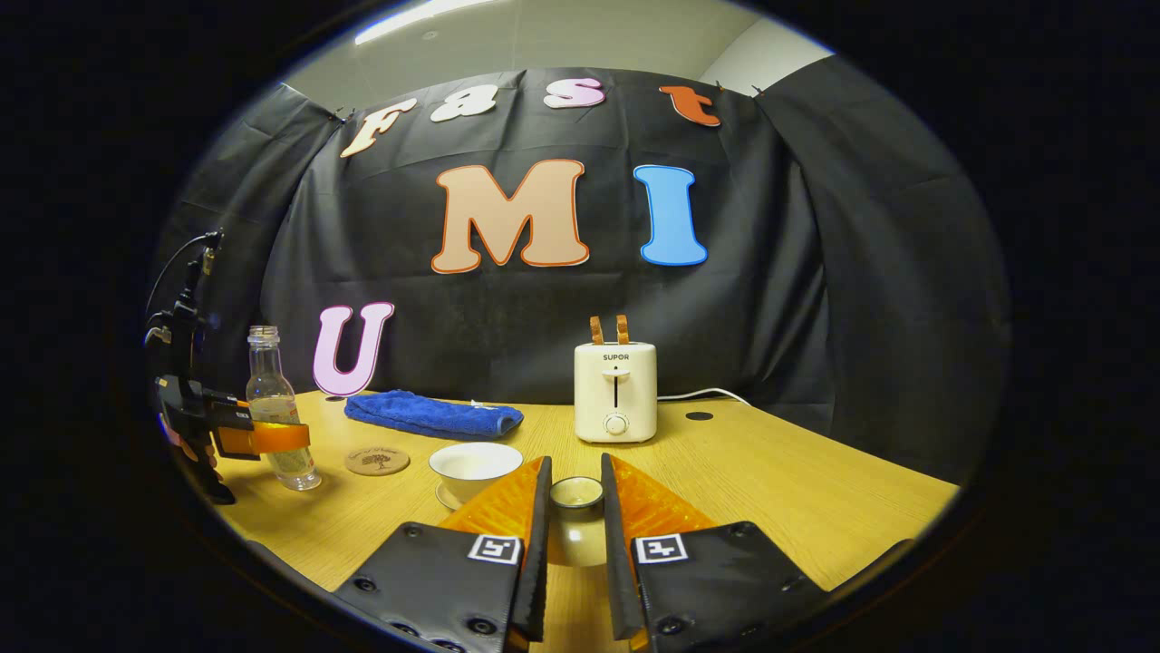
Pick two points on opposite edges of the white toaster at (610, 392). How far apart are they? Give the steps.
Physical size ≈ 12.9 cm
Edges: (574, 392), (656, 392)
Apparent size = 656 - 574 = 82 px
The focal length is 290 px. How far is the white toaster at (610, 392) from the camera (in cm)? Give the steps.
Depth = focal length * physical size / apparent size = 290 * 12.9 / 82 = 45.6 cm
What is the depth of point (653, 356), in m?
0.434
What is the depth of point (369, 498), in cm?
20.1
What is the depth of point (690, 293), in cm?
66.5
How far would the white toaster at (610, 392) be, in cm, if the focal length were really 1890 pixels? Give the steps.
Depth = focal length * physical size / apparent size = 1890 * 12.9 / 82 = 297.3 cm
